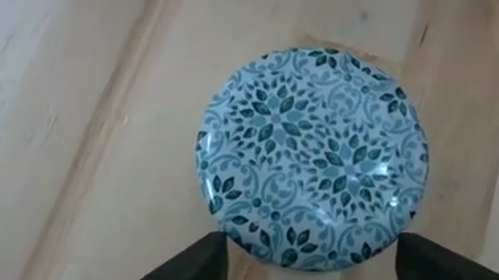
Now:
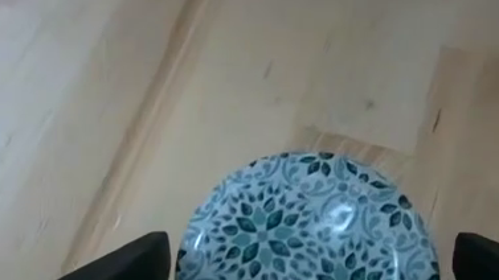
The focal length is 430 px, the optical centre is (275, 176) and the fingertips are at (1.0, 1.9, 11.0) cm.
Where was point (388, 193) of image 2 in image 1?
[386, 84]
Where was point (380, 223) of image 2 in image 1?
[380, 110]
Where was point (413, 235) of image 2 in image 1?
[408, 120]
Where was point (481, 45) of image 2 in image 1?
out of view
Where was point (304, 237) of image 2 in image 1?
[313, 120]
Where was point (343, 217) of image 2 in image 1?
[347, 104]
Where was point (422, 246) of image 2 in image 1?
[415, 129]
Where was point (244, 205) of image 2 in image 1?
[259, 91]
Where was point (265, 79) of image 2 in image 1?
out of view
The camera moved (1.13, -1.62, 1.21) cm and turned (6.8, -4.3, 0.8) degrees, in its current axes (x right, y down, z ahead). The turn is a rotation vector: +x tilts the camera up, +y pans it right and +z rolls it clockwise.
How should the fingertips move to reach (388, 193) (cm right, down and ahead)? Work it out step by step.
In image 1: (386, 84)
Lens distortion: small
Without the rotation = (386, 84) rotated by (-6.8, 4.3, -0.8) degrees = (418, 133)
Shift in y = 133 − 193 = -60 px
Pixels from centre = 133 − 176 = -43 px
Depth = (focal length × move down − pixels from centre × move ahead) ÷ shift = (430 × (-1.62) − (-43) × 1.21) ÷ (-60) = (-696.6 − (-52.03)) ÷ (-60) = -644.57 ÷ (-60) = 10.7 cm
Right of the camera = (x − centre x) × depth ÷ focal length = (388 − 275) × 10.7 ÷ 430 = 2.8 cm
Down from the camera = (y − centre y) × depth ÷ focal length = (193 − 176) × 10.7 ÷ 430 = 0.4 cm
From the fingertips = (right, down, depth) − fingertips = (2.8, 0.4, 10.7) − (1.0, 1.9, 11.0) = (1.8, -1.5, -0.3) cm
Between the fingers? maybe
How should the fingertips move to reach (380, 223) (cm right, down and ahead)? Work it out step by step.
In image 1: (380, 110)
Lens distortion: small
Without the rotation = (380, 110) rotated by (-6.8, 4.3, -0.8) degrees = (413, 159)
Shift in y = 159 − 223 = -64 px
Pixels from centre = 159 − 176 = -17 px
Depth = (focal length × move down − pixels from centre × move ahead) ÷ shift = (430 × (-1.62) − (-17) × 1.21) ÷ (-64) = (-696.6 − (-20.57)) ÷ (-64) = -676.03 ÷ (-64) = 10.6 cm
Right of the camera = (x − centre x) × depth ÷ focal length = (380 − 275) × 10.6 ÷ 430 = 2.6 cm
Down from the camera = (y − centre y) × depth ÷ focal length = (223 − 176) × 10.6 ÷ 430 = 1.2 cm
From the fingertips = (right, down, depth) − fingertips = (2.6, 1.2, 10.6) − (1.0, 1.9, 11.0) = (1.6, -0.7, -0.4) cm
Between the fingers? yes
